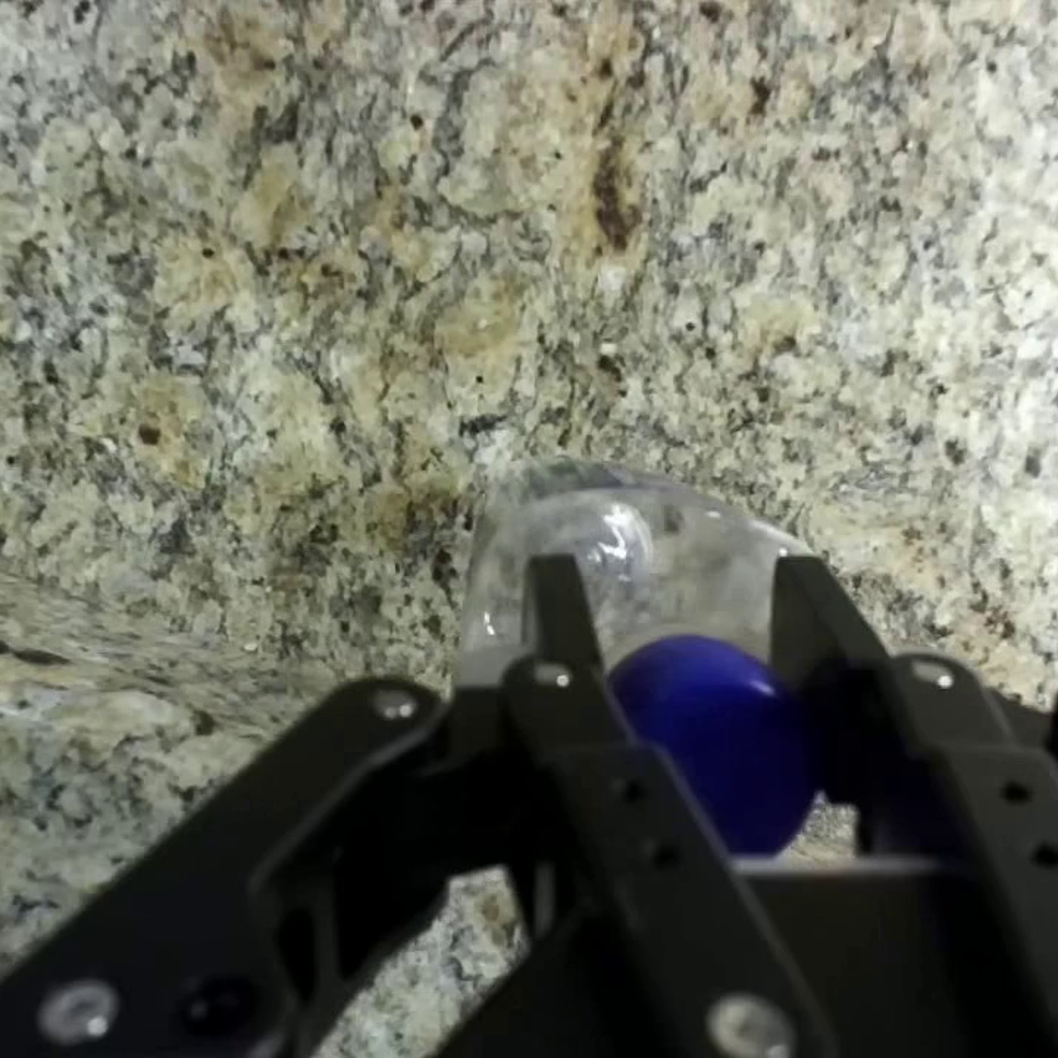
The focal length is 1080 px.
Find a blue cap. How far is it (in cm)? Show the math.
Position in the image: (720, 739)
Opposite edges: (659, 642), (802, 823)
Size in pixels = √((802 - 659)² + (823 - 642)²) = 231 px
Real size ≈ 3.0 cm
Depth = focal length × real size / size in pixels = 1080 × 3.0 / 231 = 14.0 cm
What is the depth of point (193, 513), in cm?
33.1
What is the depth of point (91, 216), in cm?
32.0
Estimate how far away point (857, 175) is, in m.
0.328
